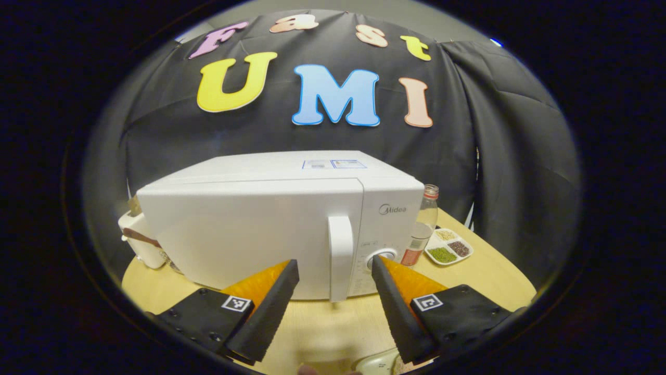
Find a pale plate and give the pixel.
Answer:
(377, 362)

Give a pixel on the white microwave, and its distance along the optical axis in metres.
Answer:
(250,229), 0.163 metres

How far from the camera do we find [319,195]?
0.518 feet

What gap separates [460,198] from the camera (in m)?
0.784

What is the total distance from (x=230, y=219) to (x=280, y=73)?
0.682m

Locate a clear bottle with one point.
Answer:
(424, 221)

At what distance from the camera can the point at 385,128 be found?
670 mm

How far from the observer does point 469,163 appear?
721mm

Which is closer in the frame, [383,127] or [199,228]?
[199,228]

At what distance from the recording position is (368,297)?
0.904 feet

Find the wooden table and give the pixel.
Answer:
(322,328)

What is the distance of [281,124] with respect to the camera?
1.893 feet

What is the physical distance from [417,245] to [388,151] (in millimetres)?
535

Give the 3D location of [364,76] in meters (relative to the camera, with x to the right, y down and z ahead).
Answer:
(0.145, -0.591, 0.579)

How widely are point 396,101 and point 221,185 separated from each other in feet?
2.632

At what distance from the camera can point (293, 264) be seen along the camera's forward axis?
130mm

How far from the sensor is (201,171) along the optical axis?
0.708 ft

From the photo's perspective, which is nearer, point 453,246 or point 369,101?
point 453,246

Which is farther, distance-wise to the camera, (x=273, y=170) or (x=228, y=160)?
(x=228, y=160)

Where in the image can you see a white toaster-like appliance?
(146, 252)

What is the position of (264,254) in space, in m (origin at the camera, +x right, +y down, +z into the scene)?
(-0.085, 0.090, 0.180)

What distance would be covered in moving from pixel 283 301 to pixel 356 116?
0.714m
